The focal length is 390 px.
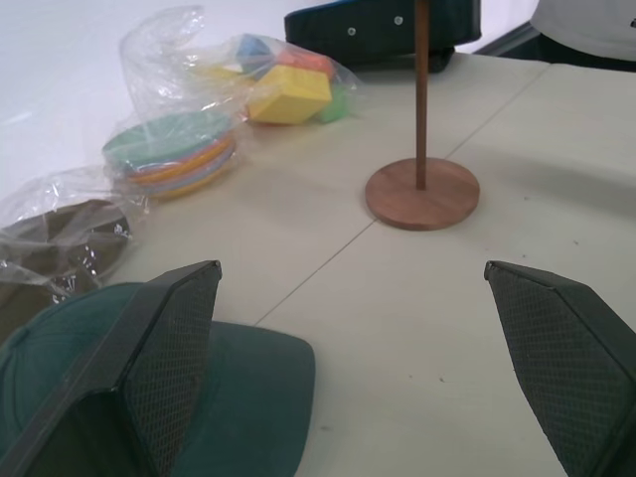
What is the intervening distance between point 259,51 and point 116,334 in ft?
2.165

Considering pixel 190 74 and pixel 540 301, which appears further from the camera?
pixel 190 74

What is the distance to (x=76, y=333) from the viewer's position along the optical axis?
0.882 feet

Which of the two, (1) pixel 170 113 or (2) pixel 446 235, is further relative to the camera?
(1) pixel 170 113

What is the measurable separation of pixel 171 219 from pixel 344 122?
317mm

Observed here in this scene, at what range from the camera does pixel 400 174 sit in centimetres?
50.5

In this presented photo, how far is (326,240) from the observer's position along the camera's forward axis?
1.485 feet

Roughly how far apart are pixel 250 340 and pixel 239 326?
0.032m

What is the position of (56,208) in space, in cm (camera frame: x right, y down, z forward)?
(-34.1, -4.2, 50.8)

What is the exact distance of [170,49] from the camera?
23.95 inches

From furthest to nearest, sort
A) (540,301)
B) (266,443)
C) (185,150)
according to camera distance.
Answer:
(185,150), (266,443), (540,301)

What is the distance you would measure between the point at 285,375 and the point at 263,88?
42.7 cm

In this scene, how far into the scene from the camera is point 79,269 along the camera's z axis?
0.431m

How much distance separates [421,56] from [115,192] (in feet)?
1.402

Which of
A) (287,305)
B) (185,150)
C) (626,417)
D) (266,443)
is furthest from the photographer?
(185,150)

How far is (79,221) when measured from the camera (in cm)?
48.3

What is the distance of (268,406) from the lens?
0.290m

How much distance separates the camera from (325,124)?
65.7cm

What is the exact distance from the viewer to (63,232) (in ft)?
1.524

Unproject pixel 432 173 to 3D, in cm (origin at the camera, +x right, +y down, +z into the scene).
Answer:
(14.6, -8.5, 49.6)

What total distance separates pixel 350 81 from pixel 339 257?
1.185 ft

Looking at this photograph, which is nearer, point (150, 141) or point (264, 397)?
point (264, 397)

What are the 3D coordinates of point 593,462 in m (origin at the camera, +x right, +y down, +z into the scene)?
(0.046, 0.037, 0.065)
